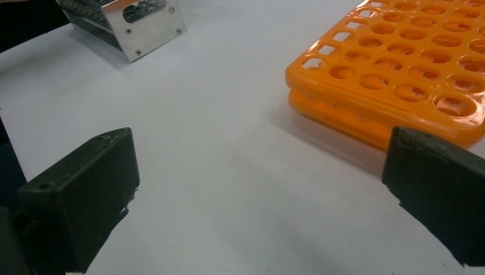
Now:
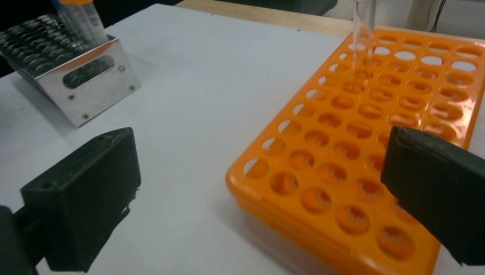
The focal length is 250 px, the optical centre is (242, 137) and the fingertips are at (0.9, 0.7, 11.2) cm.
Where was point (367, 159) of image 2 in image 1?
[423, 53]
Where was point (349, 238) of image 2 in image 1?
[409, 104]
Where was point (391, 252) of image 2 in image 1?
[451, 112]
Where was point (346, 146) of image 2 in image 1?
[400, 46]
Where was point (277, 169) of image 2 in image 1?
[334, 63]
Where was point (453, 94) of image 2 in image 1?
out of view
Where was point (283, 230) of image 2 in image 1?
[337, 119]
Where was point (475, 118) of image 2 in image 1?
out of view
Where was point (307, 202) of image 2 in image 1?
[365, 83]
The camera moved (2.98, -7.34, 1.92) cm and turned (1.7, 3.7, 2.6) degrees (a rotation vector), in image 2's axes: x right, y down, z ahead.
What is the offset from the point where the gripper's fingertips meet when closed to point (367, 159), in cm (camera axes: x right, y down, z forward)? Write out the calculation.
Same point in image 1: (423, 53)
Lens distortion: small
Corrected for the turn = (423, 53) rotated by (-1.7, -3.7, -2.6) degrees = (394, 57)
Shift in y = 57 − 159 = -102 px
Pixels from centre = 57 − 137 = -80 px
Depth = (focal length × move down − pixels from centre × move ahead) ÷ shift = (250 × (-7.34) − (-80) × 1.92) ÷ (-102) = (-1835 − (-153.6)) ÷ (-102) = -1681.4 ÷ (-102) = 16.5 cm
Right of the camera = (x − centre x) × depth ÷ focal length = (367 − 242) × 16.5 ÷ 250 = 8.2 cm
Down from the camera = (y − centre y) × depth ÷ focal length = (159 − 137) × 16.5 ÷ 250 = 1.5 cm
From the fingertips = (right, down, depth) − fingertips = (8.2, 1.5, 16.5) − (0.9, 0.7, 11.2) = (7.3, 0.8, 5.3) cm
Would closing now pinch that exact spot? no
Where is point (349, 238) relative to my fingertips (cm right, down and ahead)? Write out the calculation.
Same point in image 1: (409, 104)
Lens distortion: small
Corrected for the turn = (409, 104) rotated by (-1.7, -3.7, -2.6) degrees = (385, 106)
Shift in y = 106 − 238 = -132 px
Pixels from centre = 106 − 137 = -31 px
Depth = (focal length × move down − pixels from centre × move ahead) ÷ shift = (250 × (-7.34) − (-31) × 1.92) ÷ (-132) = (-1835 − (-59.52)) ÷ (-132) = -1775.48 ÷ (-132) = 13.5 cm
Right of the camera = (x − centre x) × depth ÷ focal length = (349 − 242) × 13.5 ÷ 250 = 5.8 cm
Down from the camera = (y − centre y) × depth ÷ focal length = (238 − 137) × 13.5 ÷ 250 = 5.5 cm
From the fingertips = (right, down, depth) − fingertips = (5.8, 5.5, 13.5) − (0.9, 0.7, 11.2) = (4.9, 4.8, 2.3) cm
Would closing now pinch that exact spot? no
